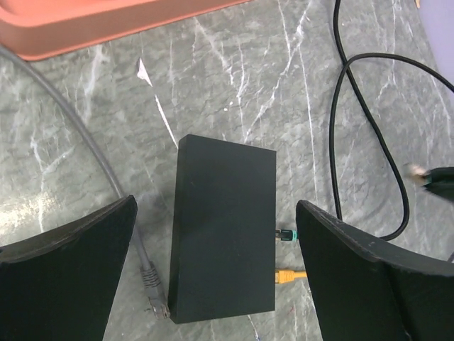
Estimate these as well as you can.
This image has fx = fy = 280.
The black box at <223, 266>, the orange tray at <38, 28>: which is nearer to the fingertips?
Options: the orange tray | the black box
the black box
